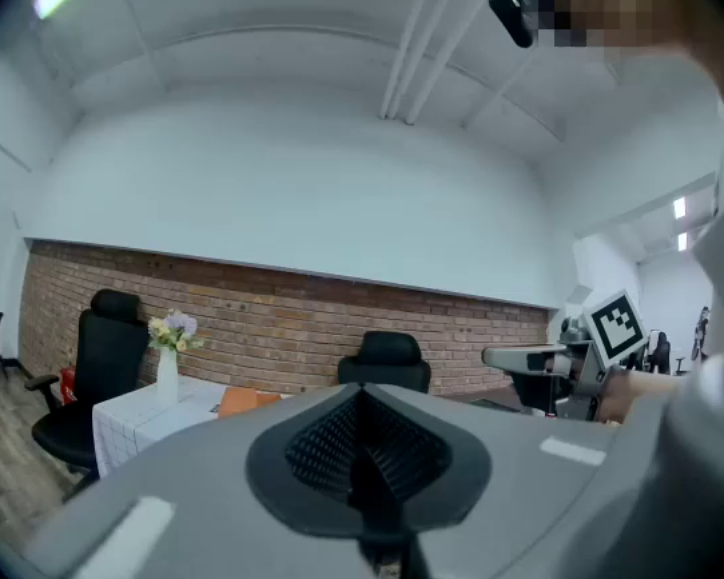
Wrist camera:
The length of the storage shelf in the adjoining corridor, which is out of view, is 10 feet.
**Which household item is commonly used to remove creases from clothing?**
A clothes iron

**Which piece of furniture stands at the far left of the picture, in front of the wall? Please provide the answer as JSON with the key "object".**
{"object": "black office chair"}

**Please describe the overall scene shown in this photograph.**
The photograph shows an indoor room with a white upper wall above a section of brick, seen through a wide-angle lens with a gripper in the foreground. Black office chairs stand near the wall, and a table with a light cloth holds a vase of flowers. On the right, a white square marker with a black pattern is visible, and an opening leads to another area.

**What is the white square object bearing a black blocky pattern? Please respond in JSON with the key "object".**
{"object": "fiducial marker"}

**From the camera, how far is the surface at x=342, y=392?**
Looking through the camera, the surface at x=342, y=392 is about 95 mm away.

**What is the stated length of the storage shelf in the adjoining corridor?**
The storage shelf is stated to be 10 feet long.

